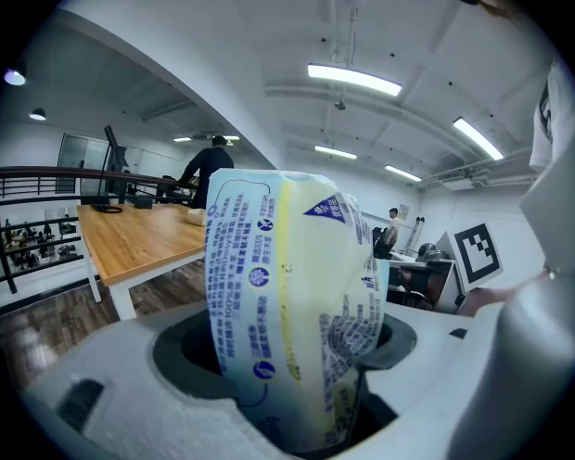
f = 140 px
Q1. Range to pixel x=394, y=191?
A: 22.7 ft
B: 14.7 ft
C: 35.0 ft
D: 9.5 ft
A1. B

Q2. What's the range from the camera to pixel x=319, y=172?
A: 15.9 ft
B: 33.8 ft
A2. A

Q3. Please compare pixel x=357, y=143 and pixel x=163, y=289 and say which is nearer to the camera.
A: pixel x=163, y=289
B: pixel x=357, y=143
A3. A

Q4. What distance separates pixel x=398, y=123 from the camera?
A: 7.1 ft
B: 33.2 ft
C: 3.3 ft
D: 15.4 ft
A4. A

